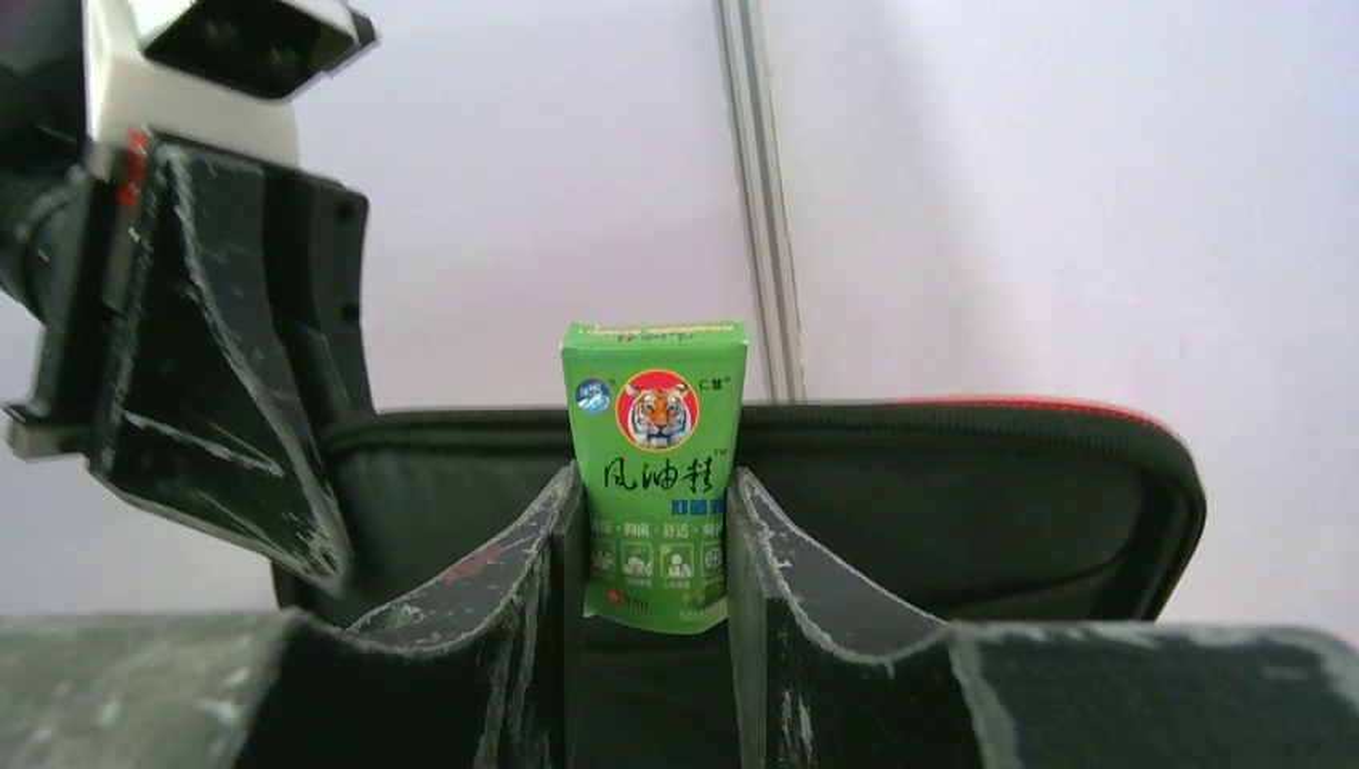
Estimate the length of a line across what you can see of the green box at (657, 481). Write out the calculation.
Actual size ≈ 5.9 cm
Edge pixels: (654, 327), (660, 631)
Size in pixels = √((660 − 654)² + (631 − 327)²) = 304 px
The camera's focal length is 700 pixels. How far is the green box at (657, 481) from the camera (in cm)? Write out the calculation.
Depth = focal length × actual size ÷ size in pixels = 700 × 5.9 ÷ 304 = 13.6 cm
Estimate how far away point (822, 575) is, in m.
0.089
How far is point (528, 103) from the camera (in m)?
0.571
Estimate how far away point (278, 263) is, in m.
0.210
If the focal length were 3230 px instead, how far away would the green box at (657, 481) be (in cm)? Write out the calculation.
Depth = focal length × actual size ÷ size in pixels = 3230 × 5.9 ÷ 304 = 62.7 cm
